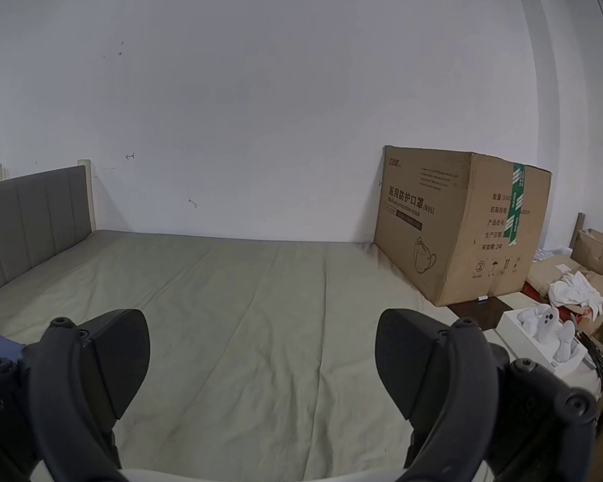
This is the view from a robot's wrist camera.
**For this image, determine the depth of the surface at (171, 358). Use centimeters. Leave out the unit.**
48

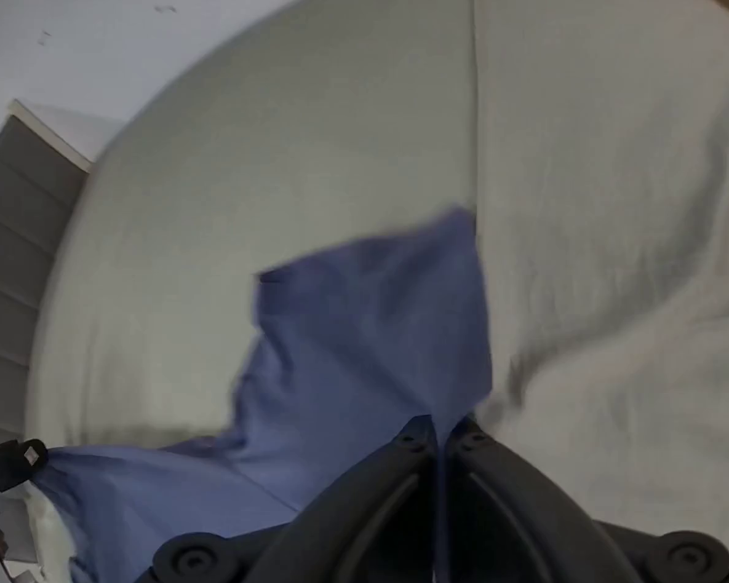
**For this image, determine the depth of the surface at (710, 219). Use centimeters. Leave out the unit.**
14

